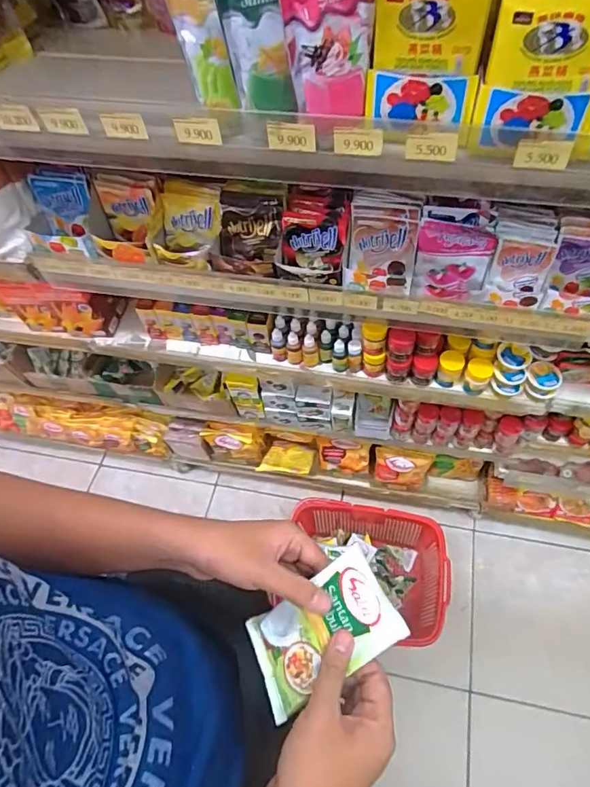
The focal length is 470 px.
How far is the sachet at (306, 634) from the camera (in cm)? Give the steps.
Edge pixels: (360, 540), (277, 726)
Real span ≈ 16.3 cm
Span in the image = √((360 − 277)² + (726 − 540)²) = 204 px
Distance from the camera = focal length × real span / span in the image = 470 × 16.3 / 204 = 37.6 cm
